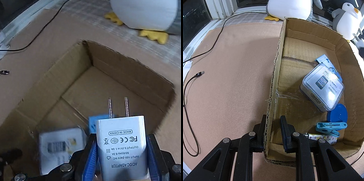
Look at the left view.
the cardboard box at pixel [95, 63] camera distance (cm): 27.4
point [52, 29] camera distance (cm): 40.0
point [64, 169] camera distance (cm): 7.8
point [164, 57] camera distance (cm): 25.7
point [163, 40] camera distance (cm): 27.0
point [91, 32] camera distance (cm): 34.3
